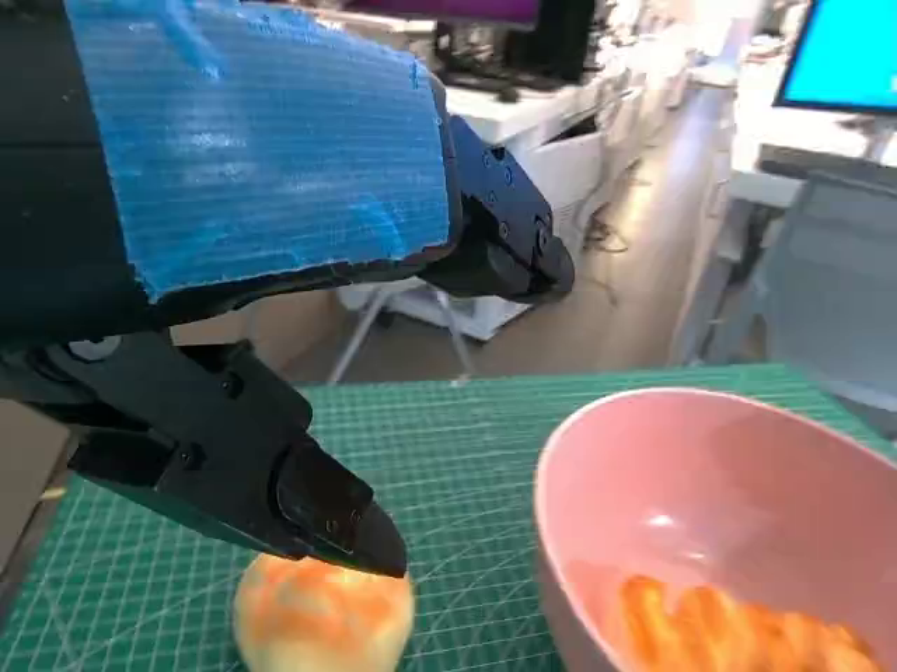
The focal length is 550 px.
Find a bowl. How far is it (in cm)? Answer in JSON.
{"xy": [701, 490], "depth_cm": 30.4}
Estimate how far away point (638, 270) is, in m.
2.37
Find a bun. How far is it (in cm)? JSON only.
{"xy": [324, 616], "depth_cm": 21.2}
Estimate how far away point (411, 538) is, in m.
0.31
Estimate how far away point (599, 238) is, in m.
2.65
